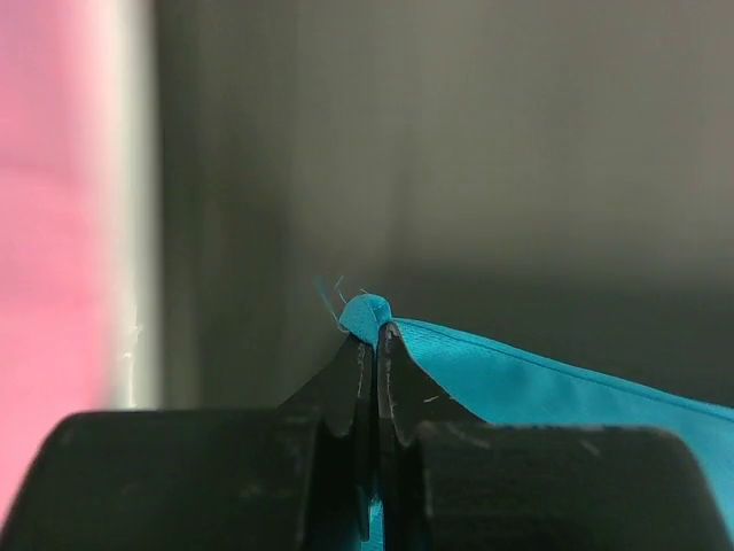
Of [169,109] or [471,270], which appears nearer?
[169,109]

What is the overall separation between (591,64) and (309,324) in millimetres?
173

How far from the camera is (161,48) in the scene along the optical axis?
0.576 feet

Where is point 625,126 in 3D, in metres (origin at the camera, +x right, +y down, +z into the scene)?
(0.117, -0.069, 0.206)

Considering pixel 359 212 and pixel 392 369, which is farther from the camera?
pixel 359 212

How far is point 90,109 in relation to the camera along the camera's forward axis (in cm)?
16.9

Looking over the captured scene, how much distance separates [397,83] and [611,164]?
0.108 m

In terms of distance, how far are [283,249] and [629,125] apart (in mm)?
169

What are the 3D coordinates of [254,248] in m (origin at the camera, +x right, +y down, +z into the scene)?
(-0.053, -0.012, 0.200)

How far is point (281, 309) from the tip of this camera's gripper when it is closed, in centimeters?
7.3

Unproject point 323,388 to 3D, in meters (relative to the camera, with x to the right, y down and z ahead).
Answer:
(-0.010, 0.023, 0.090)

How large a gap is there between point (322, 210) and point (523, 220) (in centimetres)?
9.4

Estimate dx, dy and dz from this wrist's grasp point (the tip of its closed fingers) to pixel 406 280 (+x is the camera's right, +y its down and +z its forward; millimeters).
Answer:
(15, -17, 62)

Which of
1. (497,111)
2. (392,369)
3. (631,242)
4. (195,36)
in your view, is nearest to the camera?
(392,369)

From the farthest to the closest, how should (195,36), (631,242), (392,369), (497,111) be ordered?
1. (631,242)
2. (497,111)
3. (195,36)
4. (392,369)

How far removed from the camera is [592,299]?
22.5 centimetres

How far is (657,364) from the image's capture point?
0.784 feet

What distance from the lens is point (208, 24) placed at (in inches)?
6.91

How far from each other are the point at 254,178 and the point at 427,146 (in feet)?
0.252

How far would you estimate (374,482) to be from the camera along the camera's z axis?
0.321 ft

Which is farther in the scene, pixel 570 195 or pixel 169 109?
pixel 570 195

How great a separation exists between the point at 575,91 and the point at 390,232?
0.104 metres

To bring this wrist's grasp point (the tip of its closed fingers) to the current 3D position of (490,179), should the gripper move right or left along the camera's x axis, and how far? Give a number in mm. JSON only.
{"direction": "right", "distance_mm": 53}

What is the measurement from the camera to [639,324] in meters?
0.231

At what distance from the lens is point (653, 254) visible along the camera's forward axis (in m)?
0.223

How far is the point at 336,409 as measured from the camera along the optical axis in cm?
7.9

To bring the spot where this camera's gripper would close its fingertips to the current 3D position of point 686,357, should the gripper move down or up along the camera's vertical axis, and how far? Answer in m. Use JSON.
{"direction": "down", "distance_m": 0.025}
